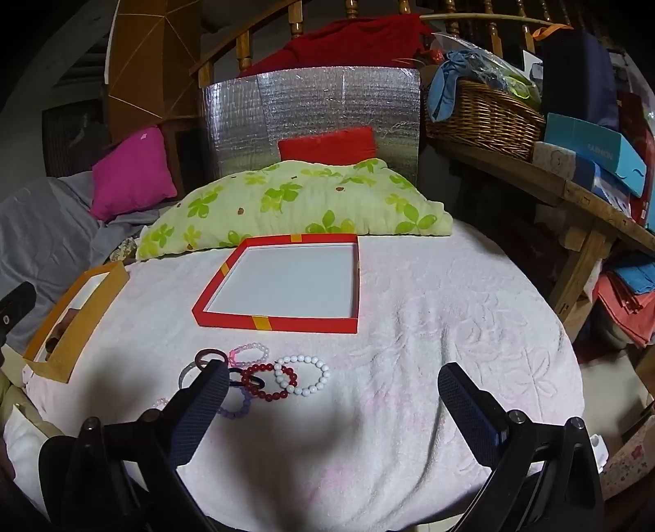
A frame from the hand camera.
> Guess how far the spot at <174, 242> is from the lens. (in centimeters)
Around 59 cm.
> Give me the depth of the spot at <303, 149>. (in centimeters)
The depth is 95 cm.
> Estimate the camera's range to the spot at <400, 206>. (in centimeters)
58 cm from the camera.
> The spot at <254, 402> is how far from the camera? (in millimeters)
Roughly 273 mm from the viewpoint.
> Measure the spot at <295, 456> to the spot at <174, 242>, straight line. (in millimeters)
Approximately 618 mm.
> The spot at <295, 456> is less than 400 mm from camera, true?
yes
